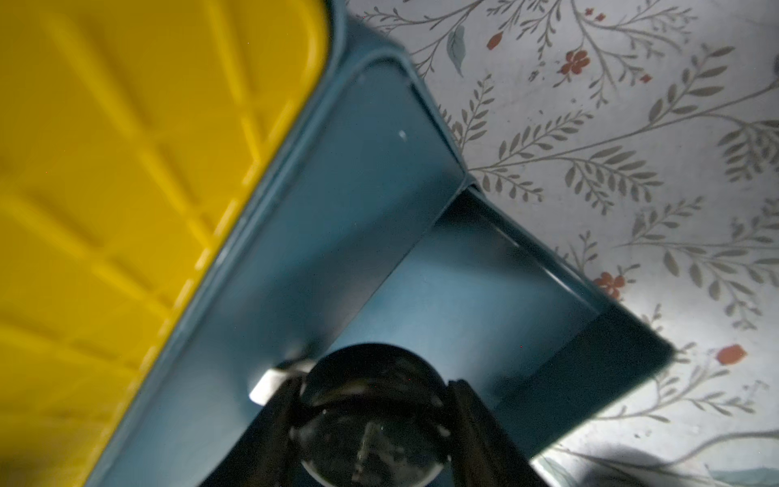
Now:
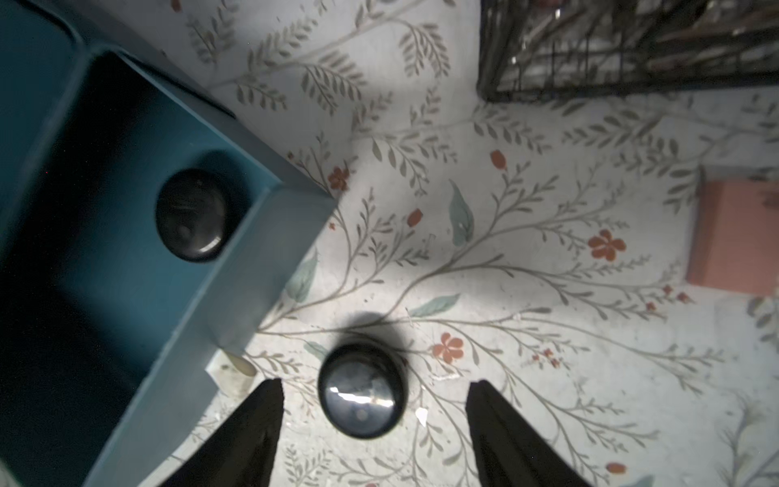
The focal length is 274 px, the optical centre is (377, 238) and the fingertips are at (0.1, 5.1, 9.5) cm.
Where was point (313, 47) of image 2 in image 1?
[584, 141]
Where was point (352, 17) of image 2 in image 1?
[645, 111]
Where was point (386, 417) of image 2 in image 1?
out of view
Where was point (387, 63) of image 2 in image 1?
[696, 164]
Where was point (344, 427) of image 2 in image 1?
out of view
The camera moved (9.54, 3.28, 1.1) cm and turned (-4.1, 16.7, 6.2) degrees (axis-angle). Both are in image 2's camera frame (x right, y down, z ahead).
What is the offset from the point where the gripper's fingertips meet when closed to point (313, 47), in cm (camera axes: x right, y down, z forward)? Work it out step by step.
In image 1: (584, 141)
Lens distortion: small
Corrected for the turn = (584, 141) rotated by (4.1, -16.7, -6.2) degrees = (472, 119)
Parallax in x = 472 - 313 = 159 px
Pixels from centre = 472 - 377 = 95 px
Depth = (focal length * move right - pixels from centre * move ahead) / parallax = (274 * 9.54 - 95 * 1.1) / 159 = (2613.96 - 104.5) / 159 = 2509.46 / 159 = 15.8 cm
Right of the camera: about -3.7 cm
Down from the camera: about -10.4 cm
From the fingertips = (right, down, depth) - fingertips = (-3.7, -10.4, 15.8) - (0.1, 5.1, 9.5) = (-3.8, -15.5, 6.3) cm
If I closed now, would that point be between the fingertips? no
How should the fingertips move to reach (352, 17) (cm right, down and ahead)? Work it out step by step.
In image 1: (645, 111)
Lens distortion: small
Corrected for the turn = (645, 111) rotated by (4.1, -16.7, -6.2) degrees = (514, 94)
Parallax in x = 514 - 352 = 162 px
Pixels from centre = 514 - 377 = 137 px
Depth = (focal length * move right - pixels from centre * move ahead) / parallax = (274 * 9.54 - 137 * 1.1) / 162 = (2613.96 - 150.7) / 162 = 2463.26 / 162 = 15.2 cm
Right of the camera: about -1.4 cm
Down from the camera: about -11.5 cm
From the fingertips = (right, down, depth) - fingertips = (-1.4, -11.5, 15.2) - (0.1, 5.1, 9.5) = (-1.5, -16.6, 5.7) cm
If I closed now, would that point be between the fingertips? no
